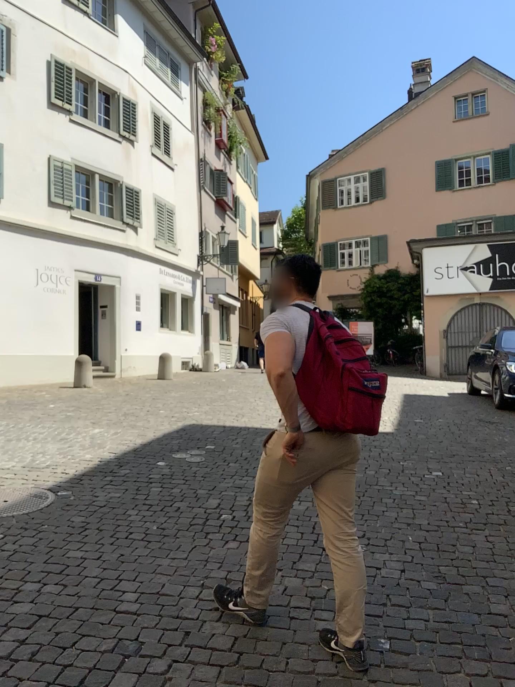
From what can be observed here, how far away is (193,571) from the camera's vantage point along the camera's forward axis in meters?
3.22

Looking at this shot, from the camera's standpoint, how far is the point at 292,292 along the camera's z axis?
2473 millimetres

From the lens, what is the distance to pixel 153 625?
105 inches

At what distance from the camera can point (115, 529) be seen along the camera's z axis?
3852mm

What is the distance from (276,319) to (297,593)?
1.52 metres

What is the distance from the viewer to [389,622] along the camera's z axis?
2680 mm

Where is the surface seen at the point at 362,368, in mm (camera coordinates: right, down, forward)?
(426, 108, 2355)

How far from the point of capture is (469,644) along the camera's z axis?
2.50 meters

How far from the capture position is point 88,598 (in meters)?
2.92

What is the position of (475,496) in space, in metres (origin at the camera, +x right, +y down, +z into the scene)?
(1.70, 1.21, 4.49)

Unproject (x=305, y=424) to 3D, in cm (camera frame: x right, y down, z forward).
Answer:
(19, 34, 234)

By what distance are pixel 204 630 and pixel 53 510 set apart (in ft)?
6.65

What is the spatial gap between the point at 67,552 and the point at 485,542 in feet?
8.53

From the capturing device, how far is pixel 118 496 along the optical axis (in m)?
4.51

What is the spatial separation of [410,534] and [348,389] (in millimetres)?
1927

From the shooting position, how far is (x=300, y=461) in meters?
2.39
